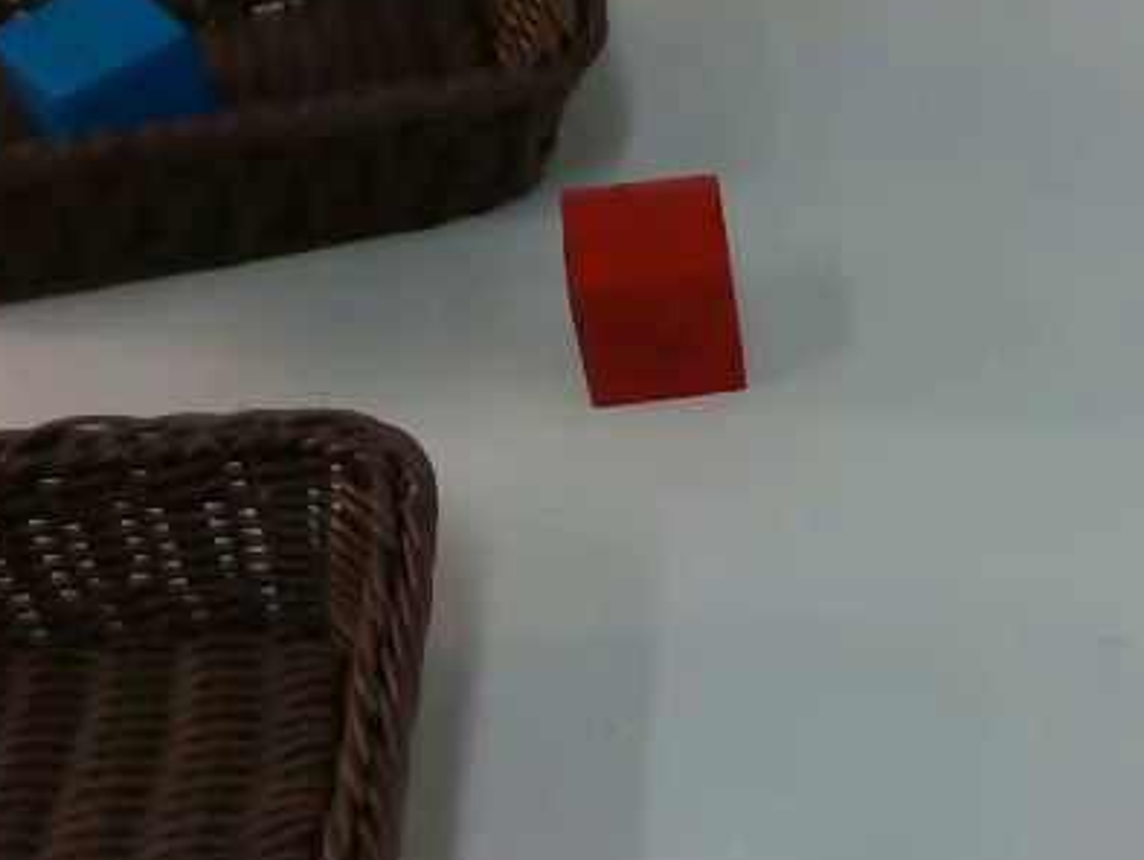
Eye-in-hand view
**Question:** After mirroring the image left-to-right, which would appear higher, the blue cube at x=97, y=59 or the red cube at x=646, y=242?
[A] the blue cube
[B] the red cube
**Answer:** [A] the blue cube

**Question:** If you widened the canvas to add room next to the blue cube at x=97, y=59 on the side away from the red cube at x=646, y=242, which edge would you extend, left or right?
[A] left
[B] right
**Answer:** [A] left

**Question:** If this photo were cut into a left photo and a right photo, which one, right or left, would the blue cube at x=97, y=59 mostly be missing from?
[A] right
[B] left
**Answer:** [A] right

